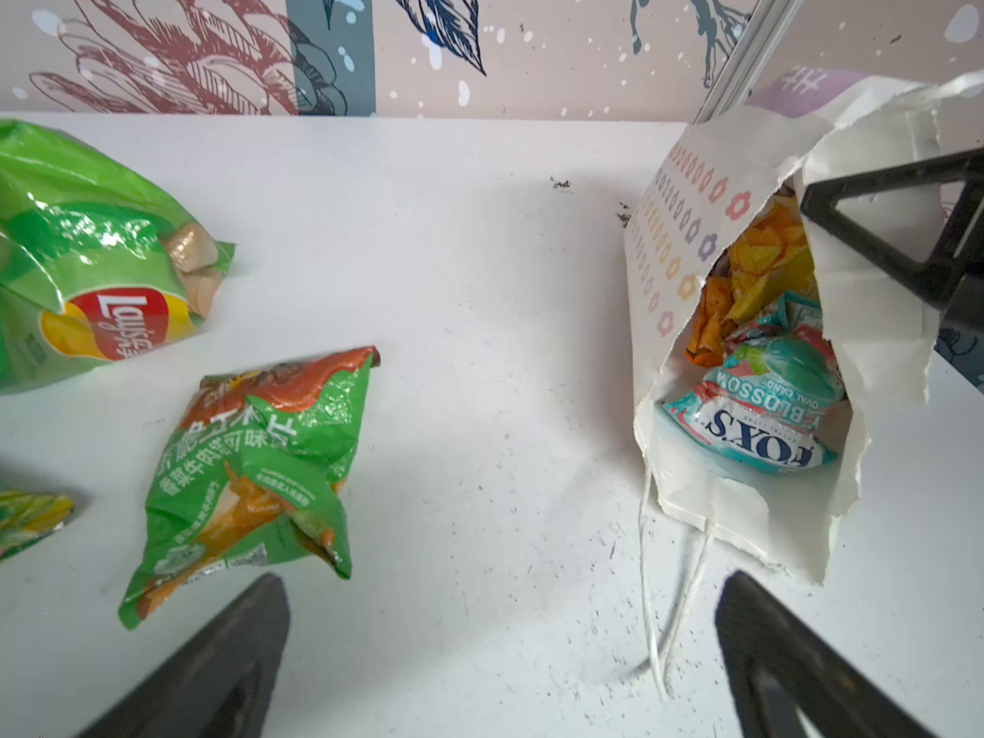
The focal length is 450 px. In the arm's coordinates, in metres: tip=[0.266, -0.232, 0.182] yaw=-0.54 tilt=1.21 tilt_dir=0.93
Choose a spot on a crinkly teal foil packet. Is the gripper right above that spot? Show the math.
Crinkly teal foil packet: pixel (755, 424)
Spot straight below the gripper: (410, 696)
Gap right in the picture: about 0.219 m
Gap up in the picture: about 0.141 m
Picture right, in the arm's axes = (cos(yaw), sin(yaw)) = (cos(-0.54), sin(-0.54)) = (0.858, -0.514)
Picture up, in the arm's axes = (-sin(yaw), cos(yaw)) = (0.514, 0.858)
Move = gap right * picture right + gap up * picture up = 0.219 * (0.858, -0.514) + 0.141 * (0.514, 0.858) = (0.260, 0.008) m
Goal = tip + move = (0.266, -0.232) + (0.260, 0.008) = (0.526, -0.224) m
Length of the move = sqrt(0.260^2 + 0.008^2) = 0.260 m
Lined up (within 0.02 m)? 0.260 >= 0.02, so no
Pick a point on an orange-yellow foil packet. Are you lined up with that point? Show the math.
Orange-yellow foil packet: pixel (755, 261)
Spot straight below the gripper: (410, 696)
Gap right in the picture: about 0.244 m
Gap up in the picture: about 0.265 m
Picture right, in the arm's axes = (cos(yaw), sin(yaw)) = (cos(-0.54), sin(-0.54)) = (0.858, -0.514)
Picture up, in the arm's axes = (-sin(yaw), cos(yaw)) = (0.514, 0.858)
Move = gap right * picture right + gap up * picture up = 0.244 * (0.858, -0.514) + 0.265 * (0.514, 0.858) = (0.346, 0.102) m
Goal = tip + move = (0.266, -0.232) + (0.346, 0.102) = (0.612, -0.130) m
Length of the move = sqrt(0.346^2 + 0.102^2) = 0.361 m
Lined up (within 0.02 m)? 0.361 >= 0.02, so no
